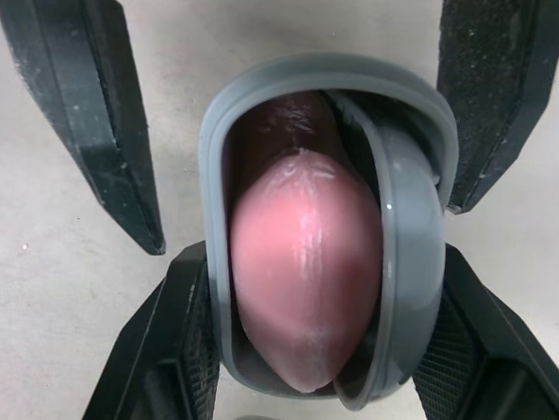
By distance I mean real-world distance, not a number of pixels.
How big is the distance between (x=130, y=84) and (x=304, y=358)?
0.06 m

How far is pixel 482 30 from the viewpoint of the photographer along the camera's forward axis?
0.242 feet

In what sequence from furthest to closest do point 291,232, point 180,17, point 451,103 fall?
point 180,17
point 451,103
point 291,232

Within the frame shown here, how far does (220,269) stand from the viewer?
65 millimetres

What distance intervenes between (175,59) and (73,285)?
88mm

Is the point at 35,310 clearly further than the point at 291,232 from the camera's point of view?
Yes

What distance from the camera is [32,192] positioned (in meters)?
0.13

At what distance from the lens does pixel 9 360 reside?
135 millimetres

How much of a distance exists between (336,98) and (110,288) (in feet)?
0.36

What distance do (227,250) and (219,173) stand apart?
1.4 centimetres

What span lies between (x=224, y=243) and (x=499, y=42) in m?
0.06

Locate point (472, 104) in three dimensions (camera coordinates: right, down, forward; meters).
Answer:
(0.040, -0.022, 0.078)

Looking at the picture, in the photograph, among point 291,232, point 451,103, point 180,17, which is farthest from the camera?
point 180,17

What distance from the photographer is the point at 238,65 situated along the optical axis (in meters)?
0.13

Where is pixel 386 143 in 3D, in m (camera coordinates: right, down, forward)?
(0.017, -0.011, 0.061)

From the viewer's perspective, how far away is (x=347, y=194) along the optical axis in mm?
59

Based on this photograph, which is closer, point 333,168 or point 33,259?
point 333,168

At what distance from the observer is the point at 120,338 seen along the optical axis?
6.2 centimetres

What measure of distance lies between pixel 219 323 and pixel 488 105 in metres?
0.07

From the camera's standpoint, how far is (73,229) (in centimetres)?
13.1

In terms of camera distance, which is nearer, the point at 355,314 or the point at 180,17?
the point at 355,314

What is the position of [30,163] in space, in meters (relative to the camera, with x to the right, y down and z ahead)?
(-0.086, -0.016, 0.126)

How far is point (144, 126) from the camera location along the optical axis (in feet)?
0.23
